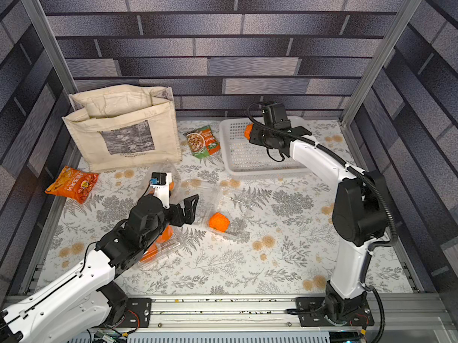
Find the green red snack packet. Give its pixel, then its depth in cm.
(202, 143), 113.4 cm
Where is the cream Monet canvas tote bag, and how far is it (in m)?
(120, 126), 0.876 m
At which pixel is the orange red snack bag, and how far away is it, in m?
(78, 185), 0.973 m
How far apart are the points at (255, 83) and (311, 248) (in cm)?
66.0
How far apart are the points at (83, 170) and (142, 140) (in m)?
0.288
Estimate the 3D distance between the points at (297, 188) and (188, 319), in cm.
57.2
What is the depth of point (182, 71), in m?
1.095
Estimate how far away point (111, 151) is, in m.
0.993
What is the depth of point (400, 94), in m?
0.933
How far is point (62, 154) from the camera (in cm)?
109.8
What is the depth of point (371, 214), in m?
0.532
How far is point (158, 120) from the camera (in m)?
0.925
